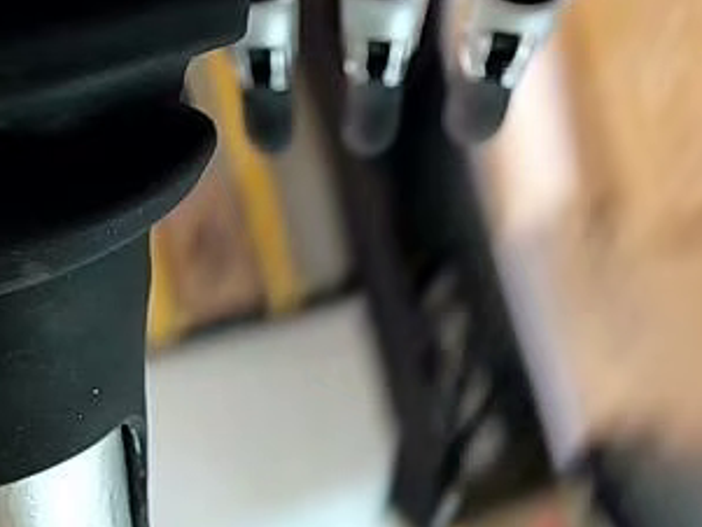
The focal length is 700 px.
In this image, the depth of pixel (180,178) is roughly 6.7 centimeters.
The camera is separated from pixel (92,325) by 7.2 centimeters.
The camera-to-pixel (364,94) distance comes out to 18.6 centimeters.
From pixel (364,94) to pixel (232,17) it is 12.5 centimeters.
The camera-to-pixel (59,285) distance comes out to 6.6 centimeters.
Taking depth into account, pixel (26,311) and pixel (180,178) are 2.0 centimeters apart.
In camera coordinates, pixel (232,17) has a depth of 6.4 centimeters.
